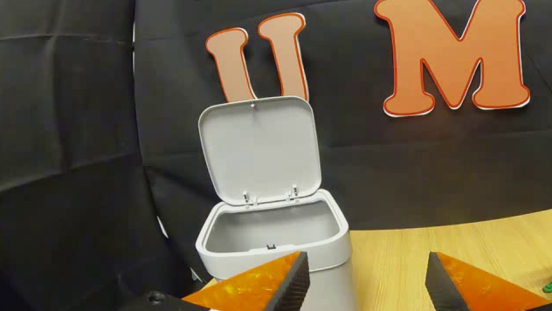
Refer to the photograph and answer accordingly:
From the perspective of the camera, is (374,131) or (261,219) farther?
(374,131)

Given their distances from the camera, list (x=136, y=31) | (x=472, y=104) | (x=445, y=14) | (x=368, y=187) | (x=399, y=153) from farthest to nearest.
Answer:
1. (x=136, y=31)
2. (x=368, y=187)
3. (x=399, y=153)
4. (x=472, y=104)
5. (x=445, y=14)

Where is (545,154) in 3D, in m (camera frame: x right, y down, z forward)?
(0.691, 0.025, 0.480)

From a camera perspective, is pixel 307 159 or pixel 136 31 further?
pixel 136 31

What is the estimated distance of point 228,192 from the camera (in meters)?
0.537

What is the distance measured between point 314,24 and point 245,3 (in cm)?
24.0

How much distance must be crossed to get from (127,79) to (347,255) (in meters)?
0.900

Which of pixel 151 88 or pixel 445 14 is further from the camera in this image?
pixel 151 88

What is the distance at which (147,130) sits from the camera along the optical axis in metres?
0.903

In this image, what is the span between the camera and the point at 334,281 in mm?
361

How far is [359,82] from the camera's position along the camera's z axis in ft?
2.061

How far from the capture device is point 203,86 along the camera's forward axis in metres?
0.845

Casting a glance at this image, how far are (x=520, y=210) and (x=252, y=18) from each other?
3.379 ft

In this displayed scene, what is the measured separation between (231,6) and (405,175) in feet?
2.453

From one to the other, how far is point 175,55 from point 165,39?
7.9cm

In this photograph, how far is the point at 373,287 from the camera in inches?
22.77

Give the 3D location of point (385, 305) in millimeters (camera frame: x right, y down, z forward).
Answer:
(204, 387, 505)

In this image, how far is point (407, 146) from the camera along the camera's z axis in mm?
645

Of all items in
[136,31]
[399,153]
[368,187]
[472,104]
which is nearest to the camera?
[472,104]

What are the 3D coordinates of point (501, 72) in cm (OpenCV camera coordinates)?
(50.5, -20.9, 45.5)

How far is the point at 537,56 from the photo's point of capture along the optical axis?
39.6 centimetres

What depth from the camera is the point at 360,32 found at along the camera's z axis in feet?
1.895

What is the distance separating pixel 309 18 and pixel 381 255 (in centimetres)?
74.6
